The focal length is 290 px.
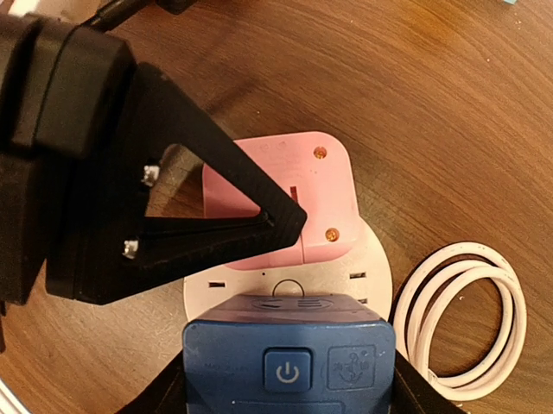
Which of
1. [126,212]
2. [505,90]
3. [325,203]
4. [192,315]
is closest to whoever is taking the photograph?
[126,212]

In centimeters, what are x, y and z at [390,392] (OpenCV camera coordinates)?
(3.1, 5.4, 6.8)

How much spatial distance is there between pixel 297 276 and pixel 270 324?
0.274 ft

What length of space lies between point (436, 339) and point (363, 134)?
13.8 centimetres

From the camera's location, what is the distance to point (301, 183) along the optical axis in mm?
128

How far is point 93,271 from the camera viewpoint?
0.226ft

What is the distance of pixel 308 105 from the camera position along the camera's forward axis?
0.18 meters

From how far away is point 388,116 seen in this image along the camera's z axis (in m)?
0.17

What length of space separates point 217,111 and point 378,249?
130mm

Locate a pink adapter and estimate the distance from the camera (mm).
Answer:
[321, 197], 127 mm

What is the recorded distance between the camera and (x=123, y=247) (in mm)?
75

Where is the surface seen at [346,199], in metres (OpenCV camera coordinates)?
(0.029, -0.002, 0.128)

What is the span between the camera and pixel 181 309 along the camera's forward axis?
0.16 metres

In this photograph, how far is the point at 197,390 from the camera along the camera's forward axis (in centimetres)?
7.1

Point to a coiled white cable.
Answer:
(458, 320)

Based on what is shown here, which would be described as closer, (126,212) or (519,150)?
(126,212)

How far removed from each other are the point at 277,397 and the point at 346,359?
0.073ft

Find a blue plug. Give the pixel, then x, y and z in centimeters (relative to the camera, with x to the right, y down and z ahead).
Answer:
(289,363), at (0.2, 4.3, 7.2)

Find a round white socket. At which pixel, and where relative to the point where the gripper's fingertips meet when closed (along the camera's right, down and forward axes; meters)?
[346,274], offset (0.035, -0.016, 0.066)

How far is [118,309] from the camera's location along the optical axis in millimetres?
161

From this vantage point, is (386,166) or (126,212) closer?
(126,212)
